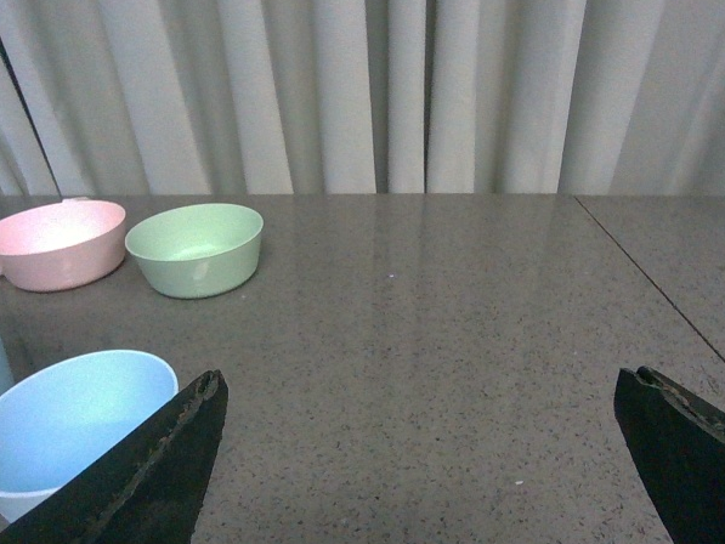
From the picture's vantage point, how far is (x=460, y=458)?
265 mm

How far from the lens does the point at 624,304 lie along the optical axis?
1.295 ft

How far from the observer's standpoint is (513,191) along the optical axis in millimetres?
623

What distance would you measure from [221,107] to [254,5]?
0.133m

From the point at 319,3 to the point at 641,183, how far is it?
466 mm

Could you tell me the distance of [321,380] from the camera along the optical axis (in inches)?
12.65

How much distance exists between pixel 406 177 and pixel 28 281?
16.37 inches

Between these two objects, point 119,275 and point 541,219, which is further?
point 541,219

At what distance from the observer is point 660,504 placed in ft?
0.282

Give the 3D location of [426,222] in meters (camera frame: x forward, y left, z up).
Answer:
(0.540, -0.072, 0.055)

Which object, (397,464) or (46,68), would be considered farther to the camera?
(46,68)

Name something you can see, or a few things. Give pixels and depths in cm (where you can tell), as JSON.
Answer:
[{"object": "white curtain", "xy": [392, 84], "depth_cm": 55.7}, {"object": "green bowl", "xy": [196, 248]}, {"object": "pink bowl", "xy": [52, 243]}, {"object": "grey speckled table", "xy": [465, 339], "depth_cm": 35.6}, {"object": "free cup", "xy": [64, 424], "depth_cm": 22.9}]

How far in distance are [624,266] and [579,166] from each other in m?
0.214

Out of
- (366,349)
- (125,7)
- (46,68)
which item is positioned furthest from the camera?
(46,68)

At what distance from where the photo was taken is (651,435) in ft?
0.286

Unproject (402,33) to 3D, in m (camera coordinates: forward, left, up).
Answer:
(0.521, -0.044, 0.259)

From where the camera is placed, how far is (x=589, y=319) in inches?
14.82

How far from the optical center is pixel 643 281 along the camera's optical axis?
427 mm
